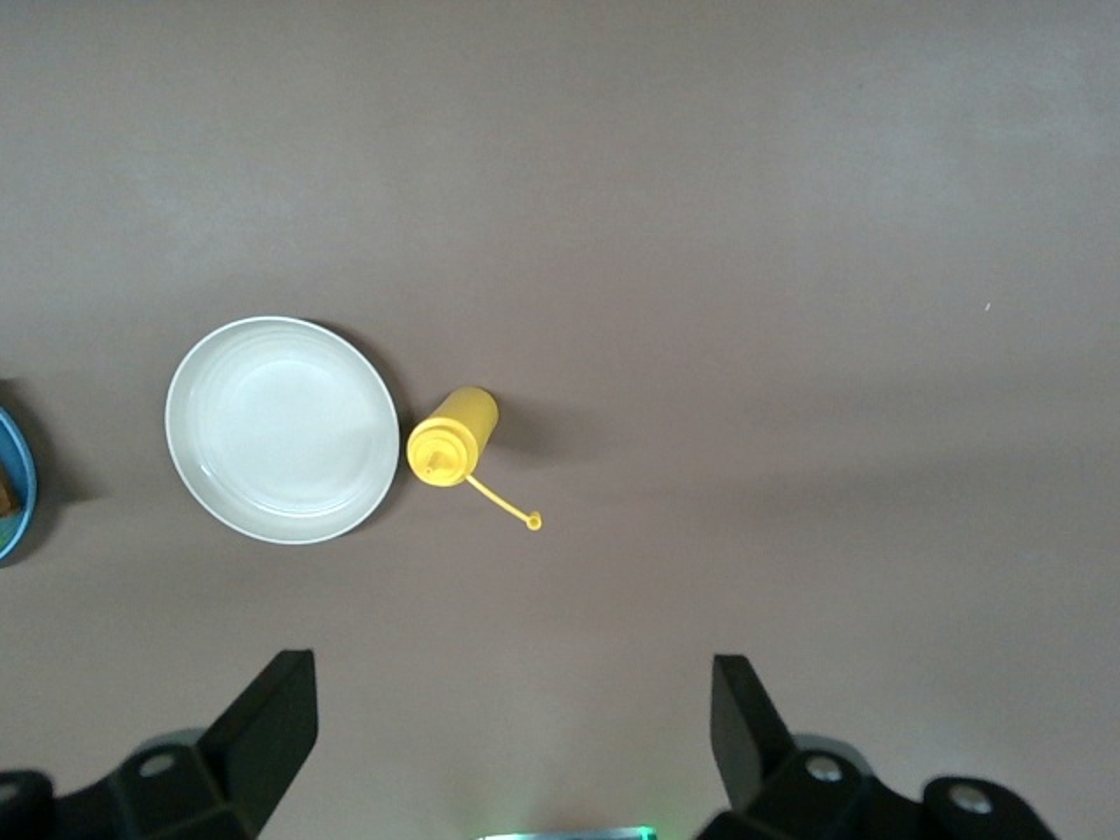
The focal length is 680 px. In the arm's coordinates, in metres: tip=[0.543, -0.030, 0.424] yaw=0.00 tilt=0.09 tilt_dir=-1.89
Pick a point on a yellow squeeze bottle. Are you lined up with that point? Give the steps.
Yellow squeeze bottle: pixel (448, 441)
Spot straight below the gripper: (559, 394)
Gap right in the picture ≈ -0.067 m
Gap up in the picture ≈ -0.005 m
Picture right, in the arm's axes = (cos(yaw), sin(yaw)) = (cos(0.00), sin(0.00)) = (1.000, 0.000)
Picture up, in the arm's axes = (-sin(yaw), cos(yaw)) = (0.000, 1.000)
Move = gap right · picture right + gap up · picture up = -0.067 · (1.000, 0.000) + (-0.005) · (0.000, 1.000) = (-0.067, -0.005) m
Goal = tip + move = (0.543, -0.030) + (-0.067, -0.005) = (0.476, -0.035) m
Length of the move = √((-0.067)² + (-0.005)²) = 0.067 m
Lined up (within 0.02 m)? 0.067 ≥ 0.02, so no
